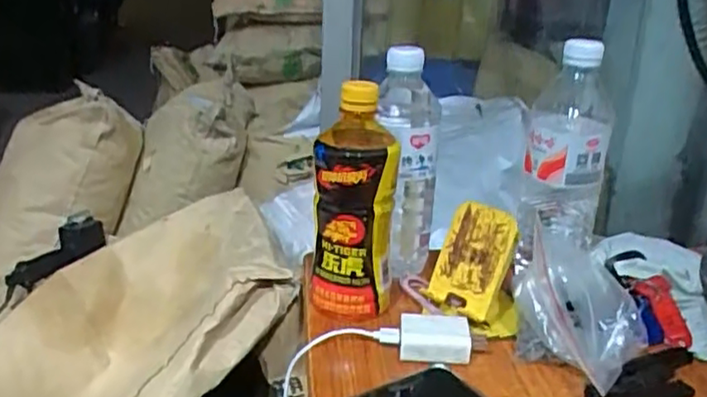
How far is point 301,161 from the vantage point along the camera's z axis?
4.418 ft

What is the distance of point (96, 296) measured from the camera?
2.470ft

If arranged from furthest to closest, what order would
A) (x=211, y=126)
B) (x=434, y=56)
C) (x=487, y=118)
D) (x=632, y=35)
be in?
1. (x=434, y=56)
2. (x=632, y=35)
3. (x=211, y=126)
4. (x=487, y=118)

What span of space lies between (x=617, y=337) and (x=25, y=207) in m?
1.217

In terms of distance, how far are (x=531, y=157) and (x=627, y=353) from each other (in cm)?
18.1

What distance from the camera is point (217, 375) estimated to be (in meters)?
0.643

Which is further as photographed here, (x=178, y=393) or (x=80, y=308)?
(x=80, y=308)

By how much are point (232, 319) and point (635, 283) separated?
14.96 inches

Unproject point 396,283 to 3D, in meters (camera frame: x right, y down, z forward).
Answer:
(0.039, 0.078, 0.604)

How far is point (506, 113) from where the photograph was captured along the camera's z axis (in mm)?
1050

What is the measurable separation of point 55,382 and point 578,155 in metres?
0.577

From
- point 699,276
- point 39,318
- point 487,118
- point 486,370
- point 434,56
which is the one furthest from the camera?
point 434,56

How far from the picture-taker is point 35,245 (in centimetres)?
126.8

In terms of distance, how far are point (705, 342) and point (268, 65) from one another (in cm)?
148.8

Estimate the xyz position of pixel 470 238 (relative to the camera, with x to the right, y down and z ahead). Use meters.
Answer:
(0.097, 0.033, 0.540)

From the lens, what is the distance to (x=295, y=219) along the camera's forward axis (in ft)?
3.200

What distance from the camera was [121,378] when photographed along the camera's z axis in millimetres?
706

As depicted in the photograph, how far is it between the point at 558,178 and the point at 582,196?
1.43 inches

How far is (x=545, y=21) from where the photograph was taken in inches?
57.68

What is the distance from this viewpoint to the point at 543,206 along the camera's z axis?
602 millimetres

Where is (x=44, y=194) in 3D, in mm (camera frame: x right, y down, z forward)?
(-643, -8, 1362)

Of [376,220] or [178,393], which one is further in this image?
[178,393]

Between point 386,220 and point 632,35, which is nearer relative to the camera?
point 386,220
